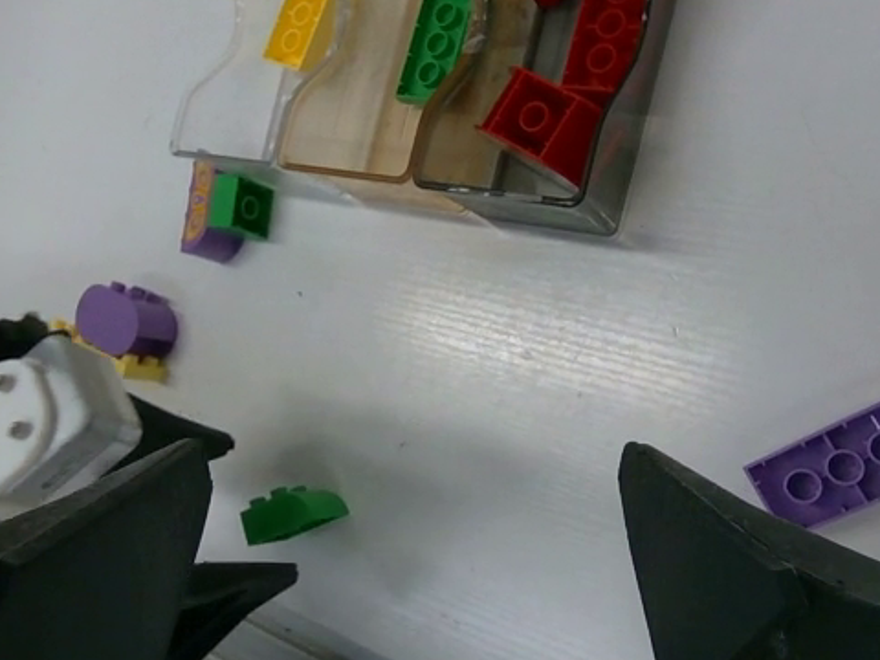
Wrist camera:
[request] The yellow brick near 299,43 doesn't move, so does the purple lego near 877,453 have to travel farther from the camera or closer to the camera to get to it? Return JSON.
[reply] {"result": "farther"}
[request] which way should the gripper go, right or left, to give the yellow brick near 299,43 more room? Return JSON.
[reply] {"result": "right"}
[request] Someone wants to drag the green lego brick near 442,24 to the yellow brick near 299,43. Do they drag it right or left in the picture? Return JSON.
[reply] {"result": "left"}
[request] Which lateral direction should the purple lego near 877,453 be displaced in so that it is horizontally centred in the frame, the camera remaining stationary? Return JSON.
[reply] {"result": "left"}
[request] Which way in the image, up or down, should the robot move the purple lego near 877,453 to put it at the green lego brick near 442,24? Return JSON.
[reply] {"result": "up"}
